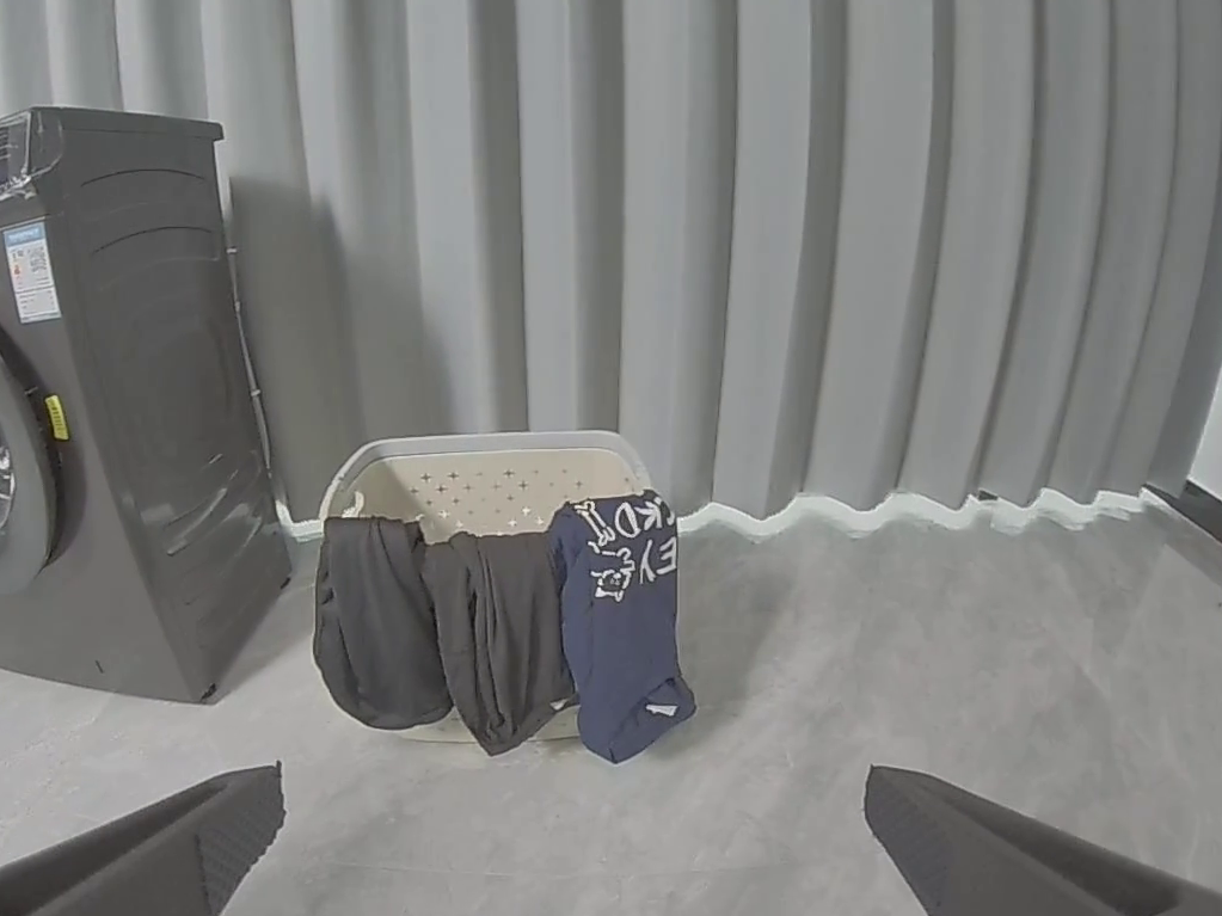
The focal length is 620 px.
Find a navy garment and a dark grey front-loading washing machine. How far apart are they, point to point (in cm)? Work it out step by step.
Navy garment: pixel (618, 542), depth ≈ 62.3 cm
Dark grey front-loading washing machine: pixel (22, 301), depth ≈ 57.1 cm
Offset across the image ≈ 73.4 cm
Depth offset = 62.3 − 57.1 = 5.2 cm
Total distance = √(offset across the image² + depth offset²) = √(73.4² + 5.2²) = 73.6 cm
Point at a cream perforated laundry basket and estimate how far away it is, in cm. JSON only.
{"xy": [499, 479], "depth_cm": 89.4}
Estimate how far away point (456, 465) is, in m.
0.882
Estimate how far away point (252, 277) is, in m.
1.089
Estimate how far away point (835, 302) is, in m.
1.173
